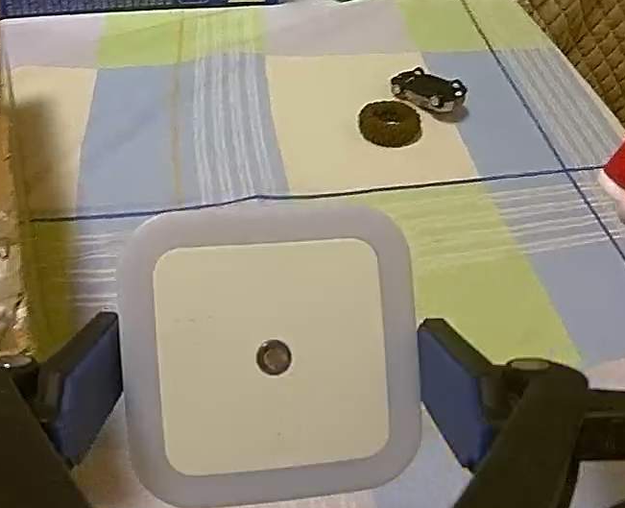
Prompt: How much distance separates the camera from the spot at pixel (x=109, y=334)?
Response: 0.136 metres.

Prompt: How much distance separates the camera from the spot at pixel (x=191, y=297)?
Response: 0.140 metres.

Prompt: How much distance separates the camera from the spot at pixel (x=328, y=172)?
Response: 0.512 metres.

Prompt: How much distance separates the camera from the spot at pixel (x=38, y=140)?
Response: 0.503 metres.

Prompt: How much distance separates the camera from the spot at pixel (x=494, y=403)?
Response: 0.110 metres.

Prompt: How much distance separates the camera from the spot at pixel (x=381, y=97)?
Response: 0.582 metres.

